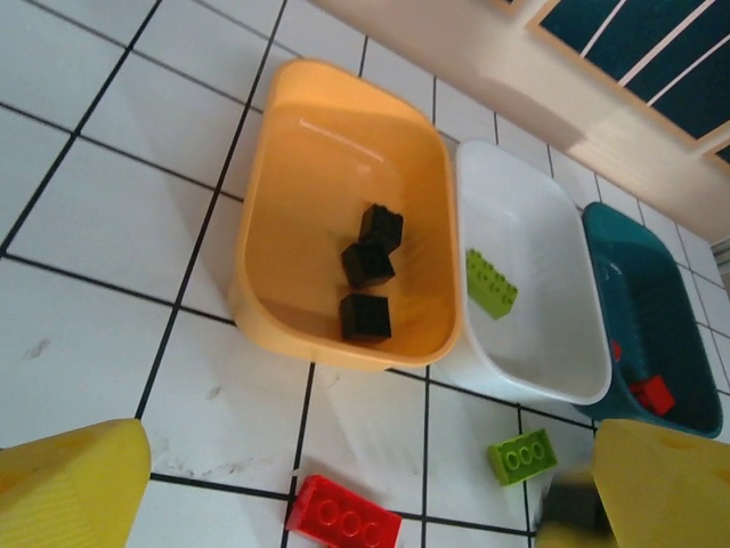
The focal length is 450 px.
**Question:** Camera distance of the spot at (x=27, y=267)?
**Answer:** Around 26.0 cm

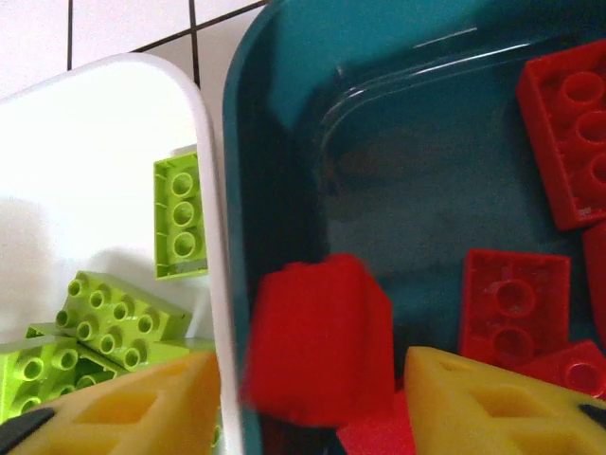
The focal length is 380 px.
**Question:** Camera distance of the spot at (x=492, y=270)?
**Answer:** Around 13.2 cm

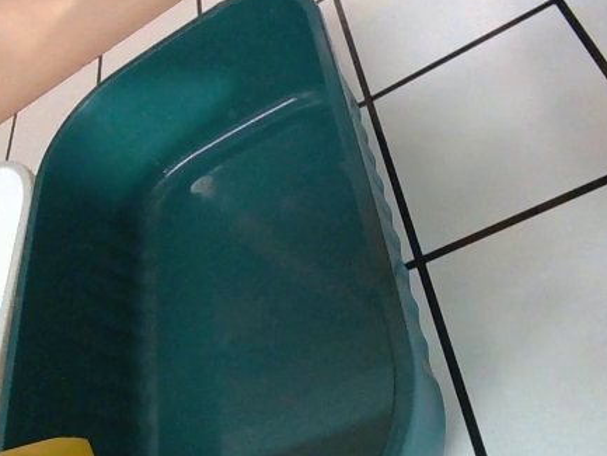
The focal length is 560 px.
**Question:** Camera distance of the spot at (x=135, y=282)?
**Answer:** Around 29.2 cm

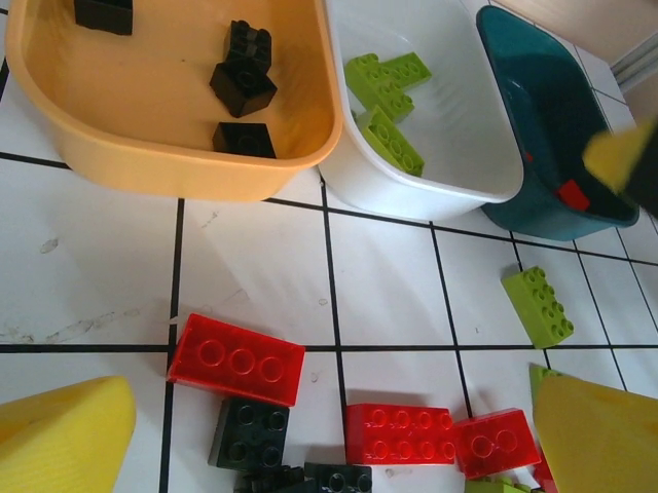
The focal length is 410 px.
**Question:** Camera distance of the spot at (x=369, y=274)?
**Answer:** Around 29.1 cm

